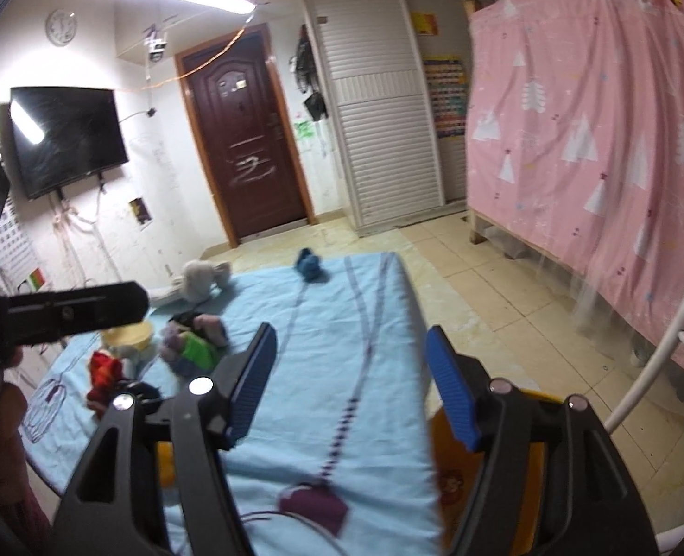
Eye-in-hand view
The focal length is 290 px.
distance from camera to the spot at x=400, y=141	1.9 m.
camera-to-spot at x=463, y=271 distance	1.6 m.
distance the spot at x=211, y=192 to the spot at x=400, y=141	1.7 m.
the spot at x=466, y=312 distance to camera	1.3 m.
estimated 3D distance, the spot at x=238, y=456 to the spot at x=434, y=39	2.5 m.
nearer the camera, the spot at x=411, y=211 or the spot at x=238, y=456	The spot at x=238, y=456.
